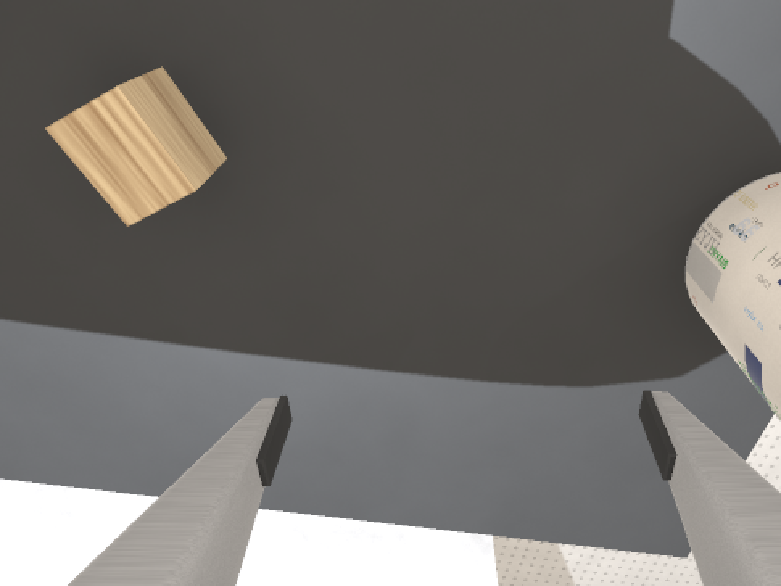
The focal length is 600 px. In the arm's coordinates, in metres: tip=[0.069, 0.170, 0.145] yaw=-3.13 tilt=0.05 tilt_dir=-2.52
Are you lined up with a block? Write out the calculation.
Block: at (139, 145)
Going straight down, the gripper lands at: (451, 234)
Offset right in the image ~ -0.084 m
Offset up in the image ~ 0.044 m
Image right, in the arm's axes = (cos(yaw), sin(yaw)) = (cos(-3.13), sin(-3.13)) = (-1.000, -0.012)
Image up, in the arm's axes = (-sin(yaw), cos(yaw)) = (0.012, -1.000)
Move = offset right * image right + offset up * image up = -0.084 * (-1.000, -0.012) + 0.044 * (0.012, -1.000) = (0.085, -0.043) m
New position = tip + move = (0.069, 0.170) + (0.085, -0.043) = (0.154, 0.127) m
Length of the move = sqrt(0.085**2 + (-0.043)**2) = 0.095 m
Lined up (within 0.02 m)? 0.095 >= 0.02, so no
